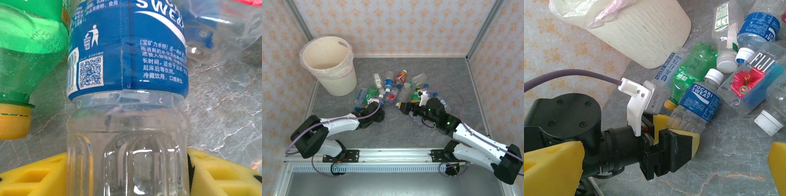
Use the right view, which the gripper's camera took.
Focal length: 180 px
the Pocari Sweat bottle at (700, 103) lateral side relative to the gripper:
right
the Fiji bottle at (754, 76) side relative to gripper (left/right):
right
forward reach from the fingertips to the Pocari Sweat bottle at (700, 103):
8 inches
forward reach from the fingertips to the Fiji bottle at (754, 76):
7 inches
